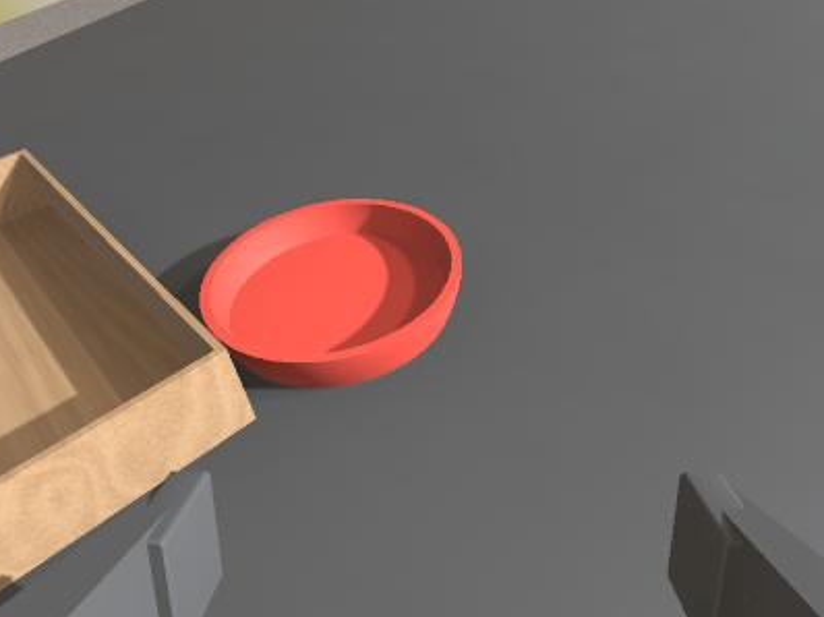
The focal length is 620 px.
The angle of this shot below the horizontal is 41 deg.
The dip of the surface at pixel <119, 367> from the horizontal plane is 0 deg.
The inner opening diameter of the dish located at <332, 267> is 10 cm.
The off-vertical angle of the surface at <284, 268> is 90 deg.
